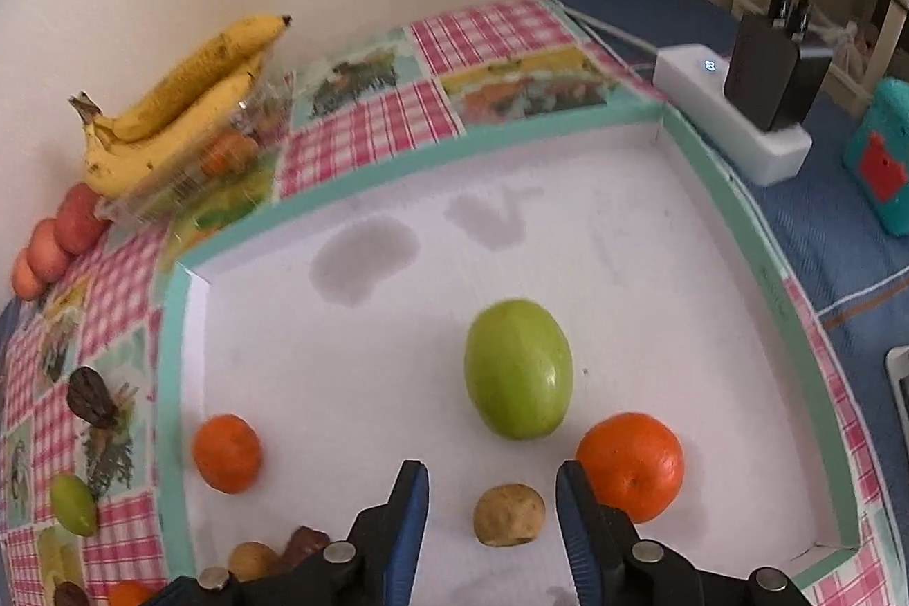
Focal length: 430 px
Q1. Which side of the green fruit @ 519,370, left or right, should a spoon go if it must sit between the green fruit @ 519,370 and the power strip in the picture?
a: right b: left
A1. a

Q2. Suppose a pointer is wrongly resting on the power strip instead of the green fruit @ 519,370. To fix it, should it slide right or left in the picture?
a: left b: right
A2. a

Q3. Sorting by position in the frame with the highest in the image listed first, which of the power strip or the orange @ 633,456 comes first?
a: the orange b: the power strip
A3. b

